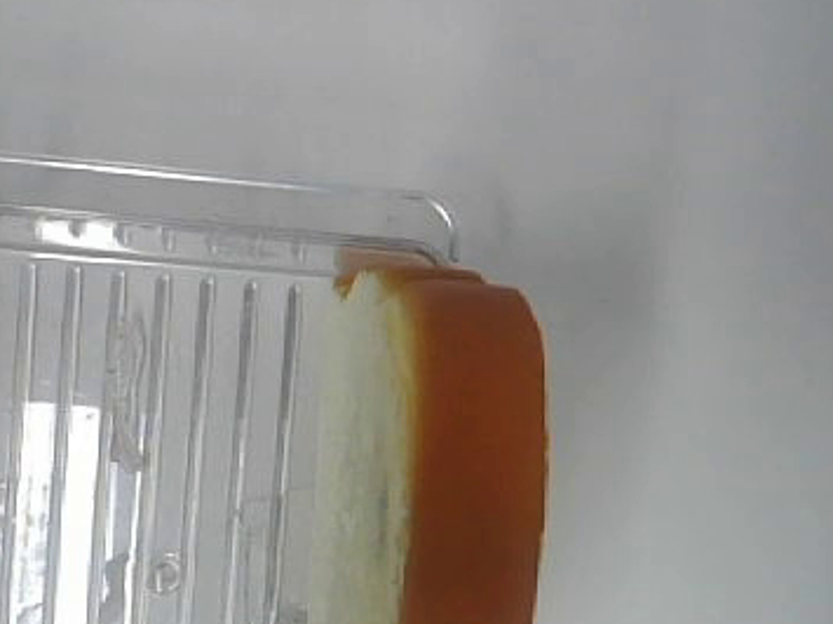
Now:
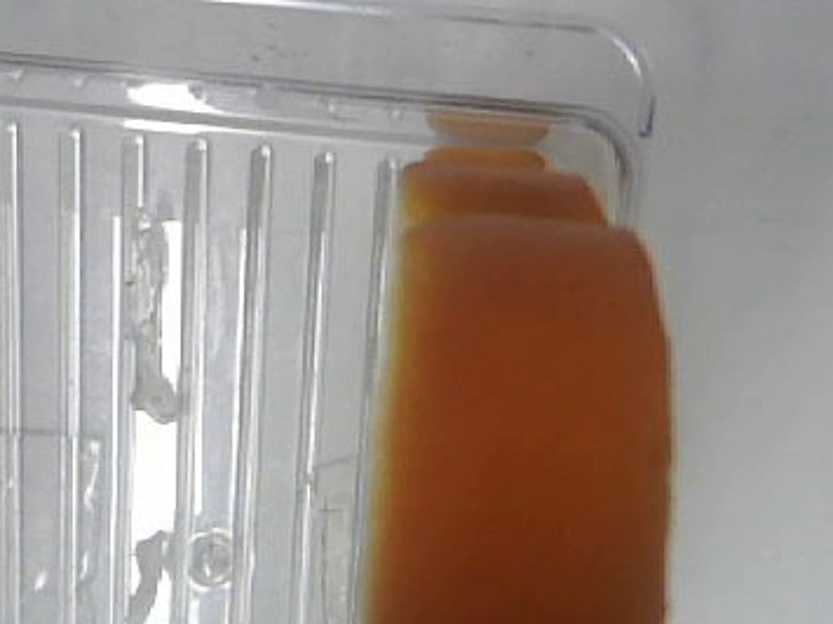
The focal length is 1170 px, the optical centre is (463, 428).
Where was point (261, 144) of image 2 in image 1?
[207, 276]
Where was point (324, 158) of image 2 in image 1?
[251, 285]
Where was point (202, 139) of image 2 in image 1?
[167, 273]
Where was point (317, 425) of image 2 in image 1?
[244, 472]
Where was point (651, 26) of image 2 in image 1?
[470, 202]
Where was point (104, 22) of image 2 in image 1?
[102, 195]
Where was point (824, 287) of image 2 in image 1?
[592, 372]
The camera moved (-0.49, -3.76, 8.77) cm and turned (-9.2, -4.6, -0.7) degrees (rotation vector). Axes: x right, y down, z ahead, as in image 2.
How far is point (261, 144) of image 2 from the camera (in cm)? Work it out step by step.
In image 1: (207, 276)
Lens distortion: small
With the camera's turn undone = (207, 276) rotated by (9.2, 4.6, 0.7) degrees = (300, 80)
Parallax in y = 80 - 144 = -64 px
Pixels from centre = 80 - 428 = -348 px
Depth = (focal length * move down - pixels from centre * move ahead) / parallax = (1170 * (-3.76) - (-348) * 8.77) / (-64) = (-4399.2 - (-3051.96)) / (-64) = -1347.24 / (-64) = 21.1 cm
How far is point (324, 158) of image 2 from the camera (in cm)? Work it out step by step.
In image 1: (251, 285)
Lens distortion: small
With the camera's turn undone = (251, 285) rotated by (9.2, 4.6, 0.7) degrees = (345, 89)
Parallax in y = 89 - 158 = -69 px
Pixels from centre = 89 - 428 = -339 px
Depth = (focal length * move down - pixels from centre * move ahead) / parallax = (1170 * (-3.76) - (-339) * 8.77) / (-69) = (-4399.2 - (-2973.03)) / (-69) = -1426.17 / (-69) = 20.7 cm
